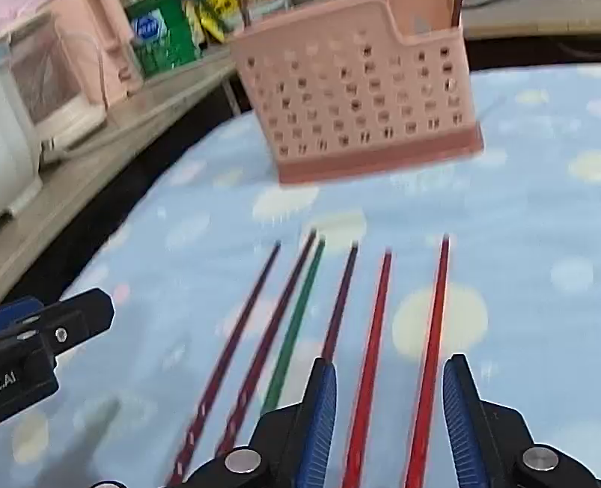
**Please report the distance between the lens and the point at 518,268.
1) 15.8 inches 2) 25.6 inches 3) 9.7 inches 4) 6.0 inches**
3

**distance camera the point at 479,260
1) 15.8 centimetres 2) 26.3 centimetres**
2

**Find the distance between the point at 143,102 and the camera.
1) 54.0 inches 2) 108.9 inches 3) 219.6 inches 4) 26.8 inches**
4

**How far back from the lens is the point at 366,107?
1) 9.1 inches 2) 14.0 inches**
2

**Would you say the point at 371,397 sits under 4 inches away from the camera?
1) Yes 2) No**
2

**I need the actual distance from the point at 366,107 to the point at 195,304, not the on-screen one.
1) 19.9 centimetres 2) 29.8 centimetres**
1

